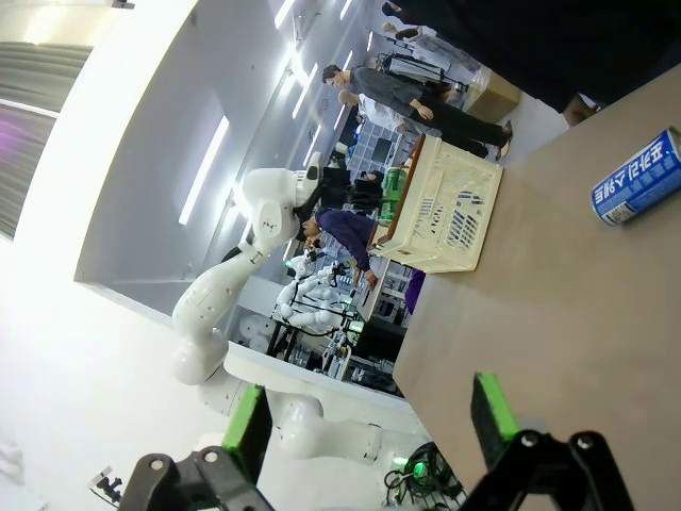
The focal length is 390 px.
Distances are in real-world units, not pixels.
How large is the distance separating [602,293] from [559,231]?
0.19 meters

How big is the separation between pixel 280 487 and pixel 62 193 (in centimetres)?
166.6

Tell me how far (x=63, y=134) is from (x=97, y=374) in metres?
1.26

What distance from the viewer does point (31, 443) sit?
4.269 ft

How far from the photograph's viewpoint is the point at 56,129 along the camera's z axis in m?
1.62

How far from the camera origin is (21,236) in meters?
1.54

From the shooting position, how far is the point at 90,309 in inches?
54.85

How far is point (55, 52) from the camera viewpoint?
2.04 metres

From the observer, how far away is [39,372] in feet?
4.45

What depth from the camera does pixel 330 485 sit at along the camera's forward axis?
47.32 inches

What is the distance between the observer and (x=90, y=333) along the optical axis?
137.5cm

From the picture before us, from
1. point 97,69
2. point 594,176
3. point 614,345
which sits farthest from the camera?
point 97,69

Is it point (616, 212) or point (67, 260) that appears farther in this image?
point (67, 260)

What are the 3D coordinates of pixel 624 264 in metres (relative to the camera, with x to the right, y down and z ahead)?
(0.329, -0.004, 0.346)

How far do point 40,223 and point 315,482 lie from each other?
5.693 ft

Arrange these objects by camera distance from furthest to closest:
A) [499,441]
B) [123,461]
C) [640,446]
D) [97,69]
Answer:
[97,69]
[123,461]
[640,446]
[499,441]

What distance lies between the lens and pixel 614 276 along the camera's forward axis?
14.19 inches

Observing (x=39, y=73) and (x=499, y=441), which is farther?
(x=39, y=73)

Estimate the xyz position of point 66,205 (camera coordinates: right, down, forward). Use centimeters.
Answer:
(-129.0, -30.4, 157.4)

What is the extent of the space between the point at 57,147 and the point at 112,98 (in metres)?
0.39

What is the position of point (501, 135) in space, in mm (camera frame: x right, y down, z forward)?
(1340, -1037, 2719)

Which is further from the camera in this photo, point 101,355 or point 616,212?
point 101,355

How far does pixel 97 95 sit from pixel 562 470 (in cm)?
230.1
